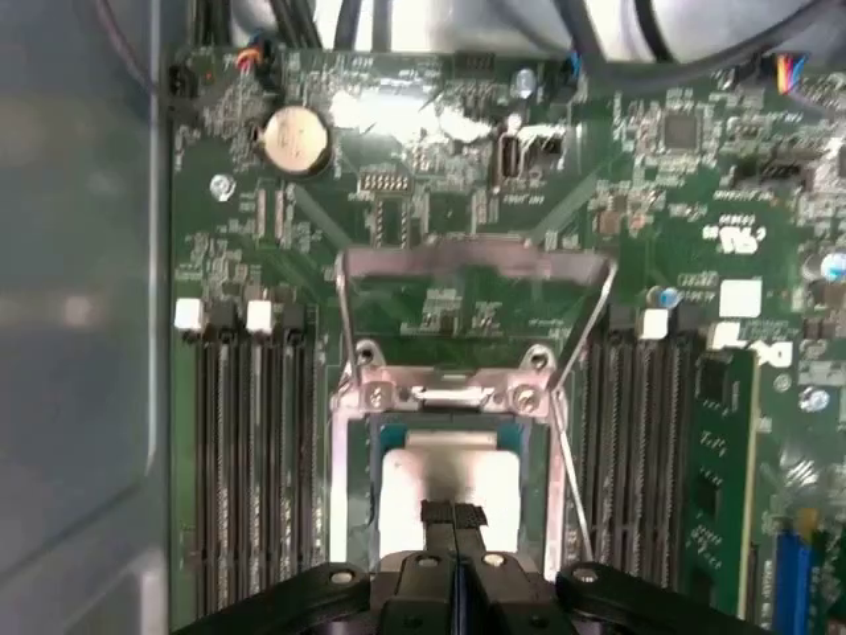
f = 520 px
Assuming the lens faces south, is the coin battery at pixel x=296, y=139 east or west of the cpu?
east
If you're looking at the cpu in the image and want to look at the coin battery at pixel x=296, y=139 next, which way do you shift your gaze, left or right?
left
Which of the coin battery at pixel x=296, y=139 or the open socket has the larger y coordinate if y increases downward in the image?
the open socket
